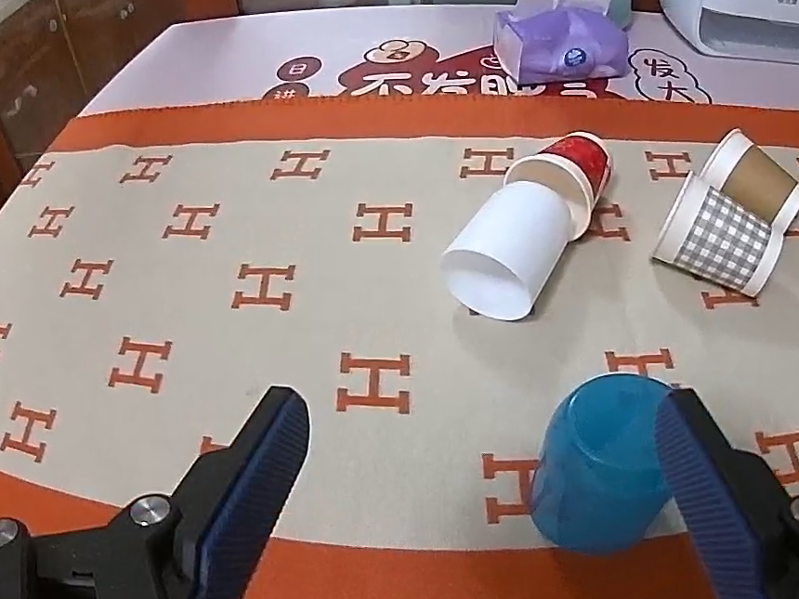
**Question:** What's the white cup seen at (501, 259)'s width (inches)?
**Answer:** 2.6 inches

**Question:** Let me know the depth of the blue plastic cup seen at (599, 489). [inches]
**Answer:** 8.8 inches

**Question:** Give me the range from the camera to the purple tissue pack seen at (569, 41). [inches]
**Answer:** 24.3 inches

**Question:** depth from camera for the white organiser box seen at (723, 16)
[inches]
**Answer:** 27.1 inches

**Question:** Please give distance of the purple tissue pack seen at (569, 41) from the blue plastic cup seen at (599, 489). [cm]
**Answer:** 51.8 centimeters

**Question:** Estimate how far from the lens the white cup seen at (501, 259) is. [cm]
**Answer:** 36.0 centimeters

